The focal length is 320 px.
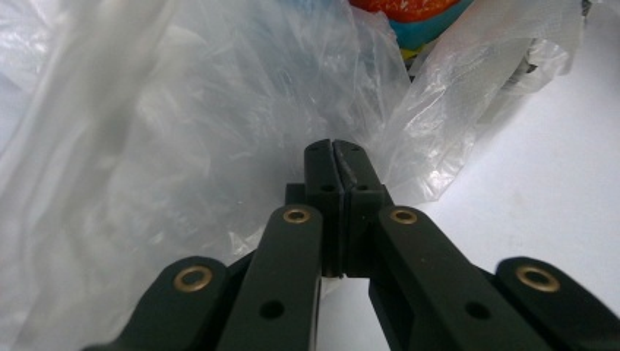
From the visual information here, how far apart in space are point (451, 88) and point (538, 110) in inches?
2.62

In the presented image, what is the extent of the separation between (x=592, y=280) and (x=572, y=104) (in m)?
0.095

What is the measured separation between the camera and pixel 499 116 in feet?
0.499

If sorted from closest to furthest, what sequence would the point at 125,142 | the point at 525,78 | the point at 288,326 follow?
1. the point at 288,326
2. the point at 525,78
3. the point at 125,142

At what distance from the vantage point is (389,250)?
0.228 ft

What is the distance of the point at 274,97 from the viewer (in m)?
0.140

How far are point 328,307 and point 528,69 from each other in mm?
155

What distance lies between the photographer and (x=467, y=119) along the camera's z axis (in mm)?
133

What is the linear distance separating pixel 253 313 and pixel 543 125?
17.3 cm

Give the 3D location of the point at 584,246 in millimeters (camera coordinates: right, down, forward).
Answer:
(119, 31, 137)

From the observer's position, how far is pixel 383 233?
7.2 centimetres

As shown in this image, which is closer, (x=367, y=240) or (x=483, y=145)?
(x=367, y=240)

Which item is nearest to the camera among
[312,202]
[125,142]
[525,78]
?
[312,202]

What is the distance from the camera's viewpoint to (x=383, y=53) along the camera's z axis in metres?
0.133

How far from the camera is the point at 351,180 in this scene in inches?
3.46

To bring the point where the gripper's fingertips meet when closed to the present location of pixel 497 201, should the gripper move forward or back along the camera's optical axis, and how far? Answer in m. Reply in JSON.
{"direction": "forward", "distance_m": 0.025}

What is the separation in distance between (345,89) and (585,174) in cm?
12.6

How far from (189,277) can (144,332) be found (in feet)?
0.045

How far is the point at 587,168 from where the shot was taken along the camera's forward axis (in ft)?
0.513

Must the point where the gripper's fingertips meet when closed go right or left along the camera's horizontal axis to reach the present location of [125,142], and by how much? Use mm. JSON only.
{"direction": "left", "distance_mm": 119}

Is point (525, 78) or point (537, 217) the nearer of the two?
point (537, 217)

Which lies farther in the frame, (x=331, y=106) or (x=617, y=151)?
(x=617, y=151)

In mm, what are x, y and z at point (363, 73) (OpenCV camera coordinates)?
(23, -43, 134)

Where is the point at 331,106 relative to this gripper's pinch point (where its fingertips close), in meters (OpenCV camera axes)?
(0.004, -0.025, 0.029)

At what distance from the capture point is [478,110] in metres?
0.136

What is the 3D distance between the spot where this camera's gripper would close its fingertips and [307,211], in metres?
0.032

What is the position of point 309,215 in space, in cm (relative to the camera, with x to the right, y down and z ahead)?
(0.0, 1.0, 7.7)
